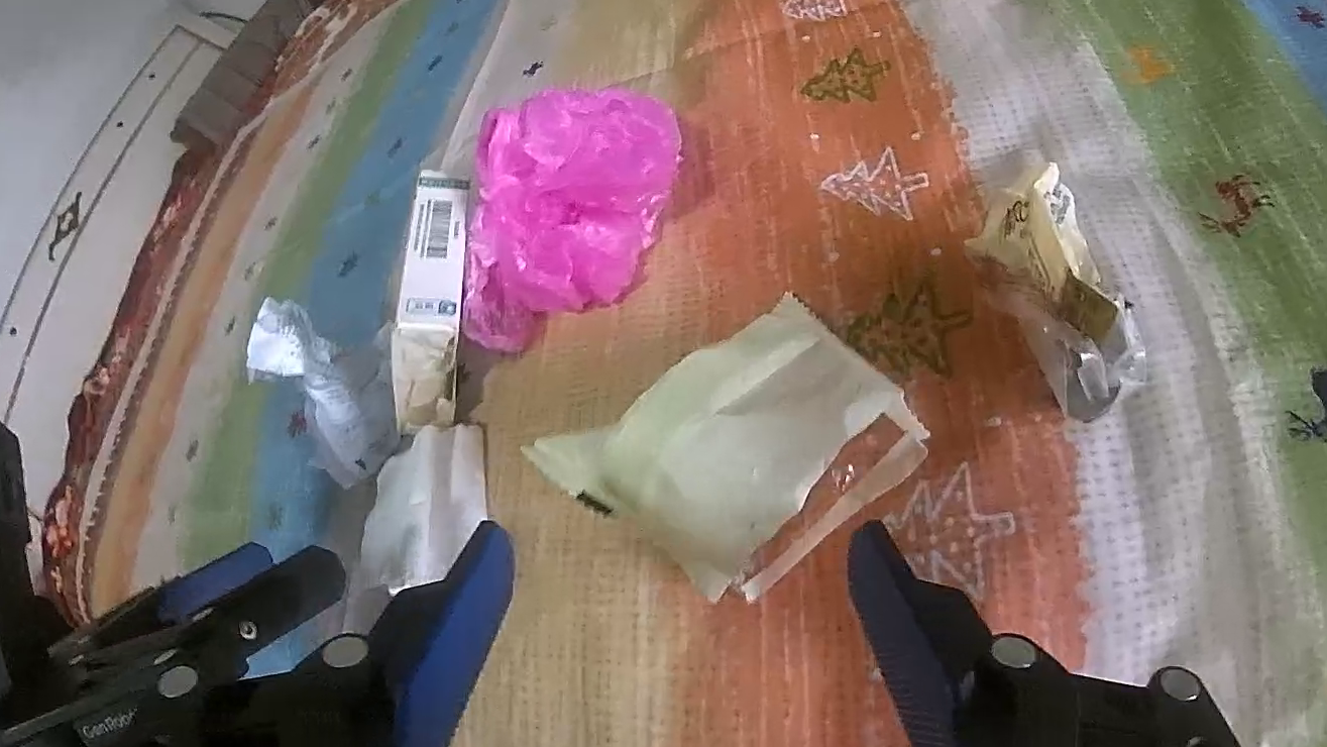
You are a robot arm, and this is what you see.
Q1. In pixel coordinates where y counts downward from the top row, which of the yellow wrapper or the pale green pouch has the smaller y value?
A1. the yellow wrapper

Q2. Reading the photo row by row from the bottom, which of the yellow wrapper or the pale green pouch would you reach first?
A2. the pale green pouch

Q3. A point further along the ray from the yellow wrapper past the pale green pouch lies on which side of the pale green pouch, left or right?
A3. left

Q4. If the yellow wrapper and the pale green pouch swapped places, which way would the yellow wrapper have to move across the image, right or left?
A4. left

